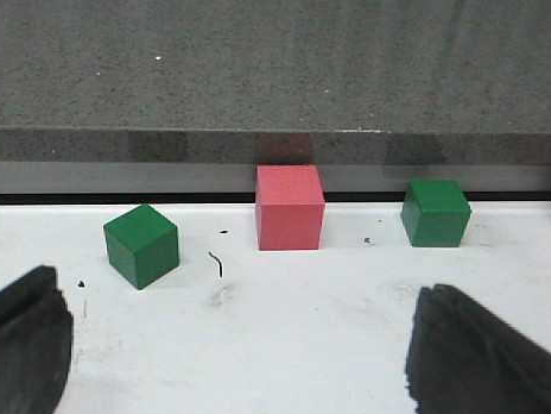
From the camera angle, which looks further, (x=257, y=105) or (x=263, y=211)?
(x=257, y=105)

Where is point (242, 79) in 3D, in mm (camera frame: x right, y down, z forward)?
(-36, -142, 642)

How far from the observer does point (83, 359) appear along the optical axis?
18.44 inches

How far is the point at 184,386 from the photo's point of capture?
1.500 feet

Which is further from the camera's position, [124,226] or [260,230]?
[260,230]

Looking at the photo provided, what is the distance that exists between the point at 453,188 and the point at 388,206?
0.076m

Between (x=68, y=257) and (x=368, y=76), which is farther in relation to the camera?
(x=368, y=76)

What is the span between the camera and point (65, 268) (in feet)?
1.779

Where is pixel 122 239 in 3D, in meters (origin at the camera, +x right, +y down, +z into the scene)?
(-0.133, 0.028, 0.506)

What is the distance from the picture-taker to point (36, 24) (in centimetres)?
71.7

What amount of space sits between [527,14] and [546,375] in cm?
87.1

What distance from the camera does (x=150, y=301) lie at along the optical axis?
20.40 inches

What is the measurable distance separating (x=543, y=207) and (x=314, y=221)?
10.76 inches

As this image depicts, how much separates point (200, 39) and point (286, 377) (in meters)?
0.431

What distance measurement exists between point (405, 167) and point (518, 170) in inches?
4.79

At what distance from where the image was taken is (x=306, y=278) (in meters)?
0.550

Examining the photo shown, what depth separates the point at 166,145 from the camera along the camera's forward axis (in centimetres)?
57.3

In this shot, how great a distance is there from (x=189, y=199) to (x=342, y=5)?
391 millimetres

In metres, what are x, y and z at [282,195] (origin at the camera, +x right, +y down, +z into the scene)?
(0.006, -0.011, 0.547)

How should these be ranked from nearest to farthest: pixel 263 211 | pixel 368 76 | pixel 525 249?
1. pixel 263 211
2. pixel 525 249
3. pixel 368 76

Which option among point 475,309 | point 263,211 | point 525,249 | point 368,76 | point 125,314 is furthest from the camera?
point 368,76

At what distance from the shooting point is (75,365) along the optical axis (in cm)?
46.4

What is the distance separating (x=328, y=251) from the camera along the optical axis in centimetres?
58.1
